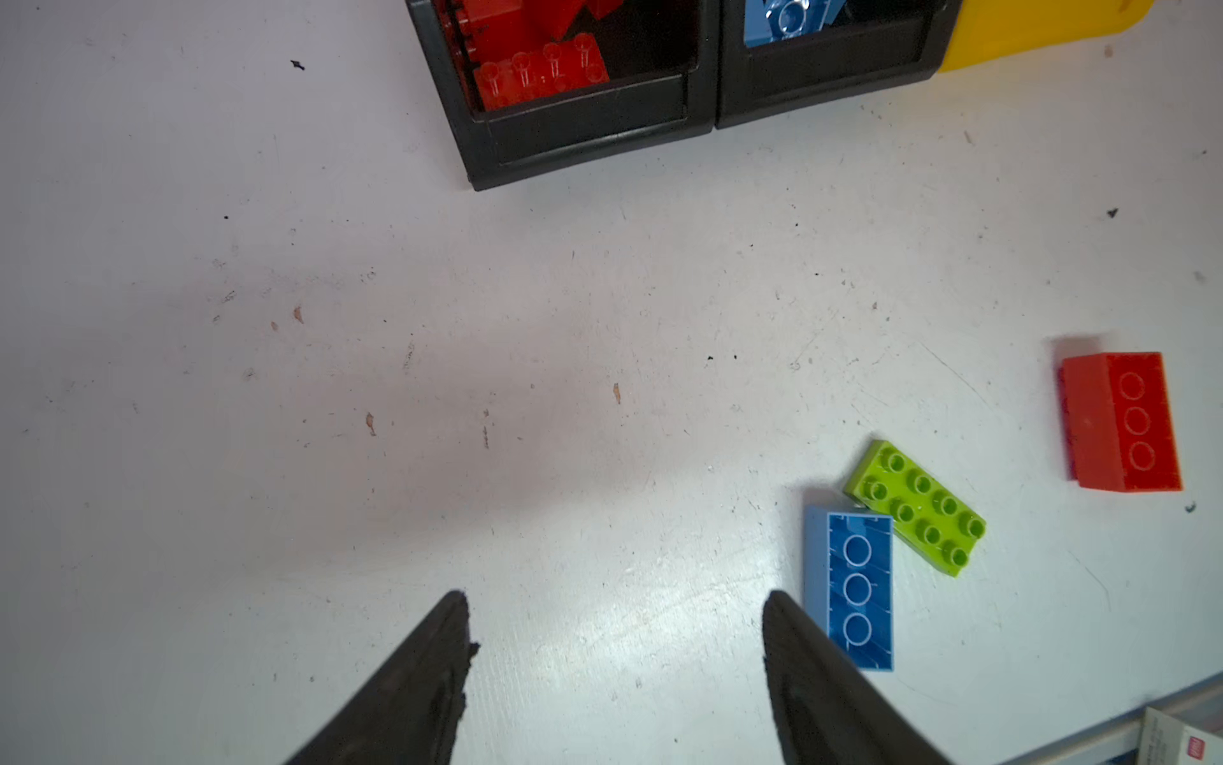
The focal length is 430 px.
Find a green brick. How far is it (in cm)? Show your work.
Pixel: (916, 507)
Opposite edges: (860, 462), (971, 552)
Span in the image = √((971 - 860)² + (552 - 462)²) = 143 px
True span ≈ 6.7 cm
Distance = focal length × true span / span in the image = 430 × 6.7 / 143 = 20.1 cm
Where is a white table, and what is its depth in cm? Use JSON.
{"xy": [332, 298], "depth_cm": 21.8}
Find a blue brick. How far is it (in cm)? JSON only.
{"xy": [851, 590], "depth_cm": 20.0}
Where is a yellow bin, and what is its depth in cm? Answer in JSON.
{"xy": [1032, 29], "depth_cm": 21.7}
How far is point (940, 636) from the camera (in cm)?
21.6
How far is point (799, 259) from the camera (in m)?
0.23
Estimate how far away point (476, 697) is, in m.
0.20
